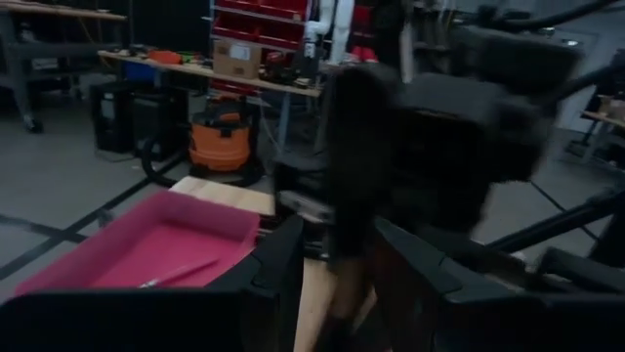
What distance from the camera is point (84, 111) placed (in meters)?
3.293

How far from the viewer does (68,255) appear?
1.221ft

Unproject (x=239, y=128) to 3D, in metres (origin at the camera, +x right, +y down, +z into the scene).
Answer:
(-0.575, -0.388, 2.430)

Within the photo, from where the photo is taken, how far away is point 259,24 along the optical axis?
3.496 m

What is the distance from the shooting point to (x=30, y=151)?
2.400 m

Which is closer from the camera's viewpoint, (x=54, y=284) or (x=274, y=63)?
(x=54, y=284)

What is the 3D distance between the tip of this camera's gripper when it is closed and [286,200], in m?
0.105

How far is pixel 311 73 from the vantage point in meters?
2.547

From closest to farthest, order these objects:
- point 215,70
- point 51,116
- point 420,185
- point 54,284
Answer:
point 420,185 → point 54,284 → point 215,70 → point 51,116

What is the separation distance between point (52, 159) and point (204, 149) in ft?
3.716

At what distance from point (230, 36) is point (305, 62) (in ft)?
5.230

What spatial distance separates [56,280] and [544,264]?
0.460m

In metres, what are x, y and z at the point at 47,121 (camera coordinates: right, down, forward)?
(-2.515, -0.540, 2.941)

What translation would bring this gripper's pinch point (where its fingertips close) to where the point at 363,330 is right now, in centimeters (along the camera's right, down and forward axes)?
(0.9, 4.1, 1.5)

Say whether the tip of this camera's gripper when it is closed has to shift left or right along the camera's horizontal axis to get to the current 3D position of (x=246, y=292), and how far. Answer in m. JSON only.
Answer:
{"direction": "left", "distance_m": 0.018}

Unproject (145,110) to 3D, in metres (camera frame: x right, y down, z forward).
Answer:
(-1.302, -0.526, 2.425)

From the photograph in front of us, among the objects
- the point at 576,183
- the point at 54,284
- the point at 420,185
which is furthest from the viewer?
the point at 576,183

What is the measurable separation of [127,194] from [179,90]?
3.378 ft

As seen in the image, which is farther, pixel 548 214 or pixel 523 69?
pixel 548 214

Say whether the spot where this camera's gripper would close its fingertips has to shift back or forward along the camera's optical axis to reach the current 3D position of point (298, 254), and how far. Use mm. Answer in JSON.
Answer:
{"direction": "back", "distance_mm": 29}

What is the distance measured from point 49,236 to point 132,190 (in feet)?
1.919

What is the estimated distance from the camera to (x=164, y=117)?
8.107 feet

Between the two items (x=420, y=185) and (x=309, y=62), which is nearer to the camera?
(x=420, y=185)

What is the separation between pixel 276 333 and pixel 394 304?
0.037m

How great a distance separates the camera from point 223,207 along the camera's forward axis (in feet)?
1.719

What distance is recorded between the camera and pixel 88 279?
404mm

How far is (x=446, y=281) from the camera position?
2.53 inches
